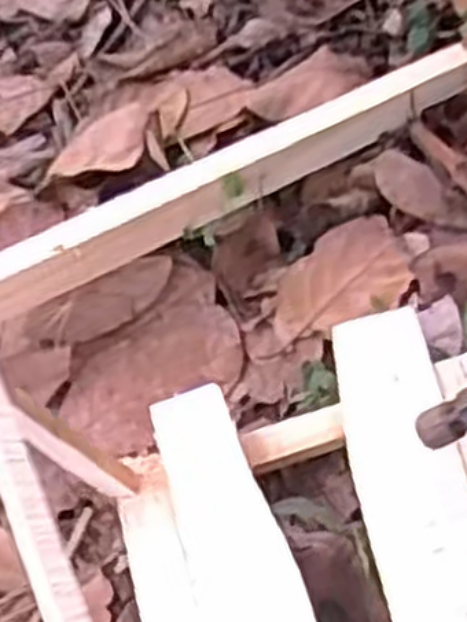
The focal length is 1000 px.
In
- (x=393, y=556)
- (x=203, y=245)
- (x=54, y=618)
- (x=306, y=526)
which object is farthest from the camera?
(x=203, y=245)

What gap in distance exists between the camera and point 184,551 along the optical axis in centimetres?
62.2

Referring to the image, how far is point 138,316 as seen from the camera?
749 millimetres

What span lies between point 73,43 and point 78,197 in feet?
0.56

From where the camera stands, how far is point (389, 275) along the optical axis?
2.410ft

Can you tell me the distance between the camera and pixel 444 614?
0.57m

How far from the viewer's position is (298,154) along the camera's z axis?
2.489ft

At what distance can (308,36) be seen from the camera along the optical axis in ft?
2.86

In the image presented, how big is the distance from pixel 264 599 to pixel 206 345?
21.4cm

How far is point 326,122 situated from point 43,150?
0.24 meters

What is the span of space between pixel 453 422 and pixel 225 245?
272 mm

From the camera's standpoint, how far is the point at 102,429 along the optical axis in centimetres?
71.2

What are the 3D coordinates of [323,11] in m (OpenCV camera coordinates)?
(0.078, -0.250, 0.886)

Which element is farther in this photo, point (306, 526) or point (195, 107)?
point (195, 107)

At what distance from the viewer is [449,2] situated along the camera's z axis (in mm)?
835

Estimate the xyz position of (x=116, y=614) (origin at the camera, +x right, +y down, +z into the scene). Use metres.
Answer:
(-0.077, 0.199, 0.639)

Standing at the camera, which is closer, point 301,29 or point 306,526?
point 306,526

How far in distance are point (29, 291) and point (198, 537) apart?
20.8 cm

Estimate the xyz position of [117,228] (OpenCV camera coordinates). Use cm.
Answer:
(-8.0, -5.5, 71.5)

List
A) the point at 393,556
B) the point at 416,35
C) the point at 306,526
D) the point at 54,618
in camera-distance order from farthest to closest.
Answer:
the point at 416,35 → the point at 306,526 → the point at 393,556 → the point at 54,618

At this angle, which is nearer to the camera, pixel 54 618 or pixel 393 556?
pixel 54 618

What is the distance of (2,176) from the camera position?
32.66 inches

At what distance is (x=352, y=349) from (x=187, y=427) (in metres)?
0.12
